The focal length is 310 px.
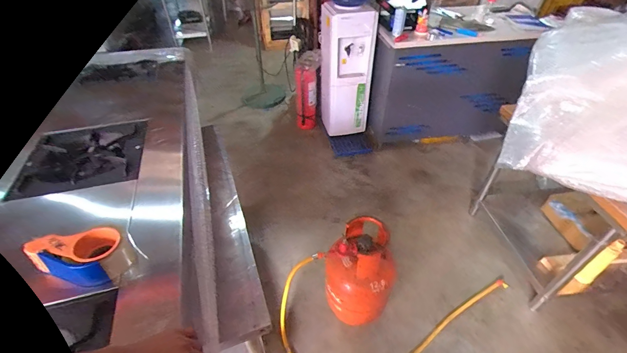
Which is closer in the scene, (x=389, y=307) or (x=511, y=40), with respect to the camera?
(x=389, y=307)

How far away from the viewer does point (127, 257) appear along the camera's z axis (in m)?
0.613

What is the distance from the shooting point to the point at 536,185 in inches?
89.04

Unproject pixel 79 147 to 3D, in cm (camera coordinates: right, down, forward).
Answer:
(-71.9, -8.8, 95.4)

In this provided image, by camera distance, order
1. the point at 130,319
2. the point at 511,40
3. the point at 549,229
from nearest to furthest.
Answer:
the point at 130,319 → the point at 549,229 → the point at 511,40

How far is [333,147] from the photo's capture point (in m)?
2.895

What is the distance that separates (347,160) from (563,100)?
1782 mm

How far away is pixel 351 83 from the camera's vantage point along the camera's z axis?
256.0 centimetres

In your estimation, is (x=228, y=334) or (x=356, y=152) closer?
(x=228, y=334)

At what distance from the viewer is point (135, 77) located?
65.79 inches

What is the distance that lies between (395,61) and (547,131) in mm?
1277

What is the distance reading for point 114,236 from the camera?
61.8 cm

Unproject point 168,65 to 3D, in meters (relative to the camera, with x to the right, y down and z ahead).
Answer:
(-0.742, -0.572, 1.594)

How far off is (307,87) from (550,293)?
2205mm

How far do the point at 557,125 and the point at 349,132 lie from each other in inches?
73.52

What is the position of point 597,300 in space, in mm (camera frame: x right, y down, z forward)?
(1394, 611, 1524)

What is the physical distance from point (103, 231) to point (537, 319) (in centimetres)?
199.9

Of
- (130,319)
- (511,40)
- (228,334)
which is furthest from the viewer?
(511,40)

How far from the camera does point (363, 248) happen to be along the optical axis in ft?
4.249

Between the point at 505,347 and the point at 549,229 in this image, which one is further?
the point at 549,229

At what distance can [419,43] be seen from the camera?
2.114 meters

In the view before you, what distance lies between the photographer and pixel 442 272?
190.5cm

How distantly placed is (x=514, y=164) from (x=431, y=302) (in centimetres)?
97.4
